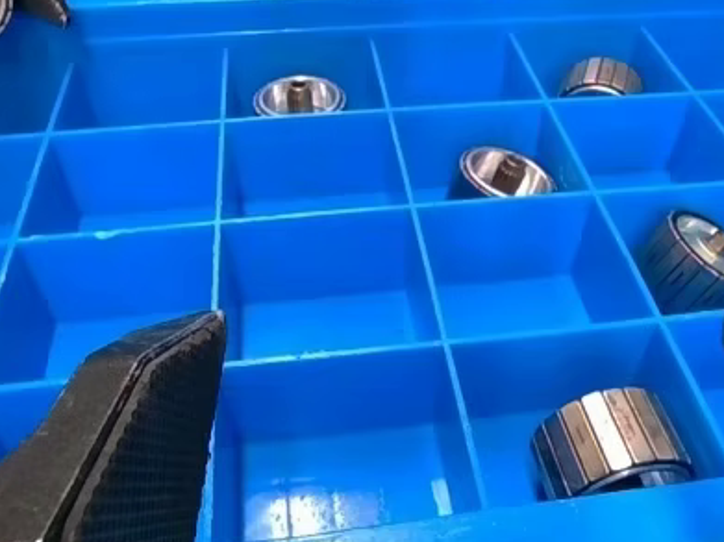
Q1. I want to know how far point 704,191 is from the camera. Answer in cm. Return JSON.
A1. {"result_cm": 21.7}

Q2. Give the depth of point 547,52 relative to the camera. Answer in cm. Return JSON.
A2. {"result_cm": 27.8}

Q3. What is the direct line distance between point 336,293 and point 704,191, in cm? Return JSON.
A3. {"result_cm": 11.6}

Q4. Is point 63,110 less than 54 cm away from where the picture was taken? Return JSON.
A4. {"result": true}

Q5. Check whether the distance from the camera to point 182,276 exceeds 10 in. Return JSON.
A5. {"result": false}

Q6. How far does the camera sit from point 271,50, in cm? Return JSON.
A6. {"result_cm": 26.4}

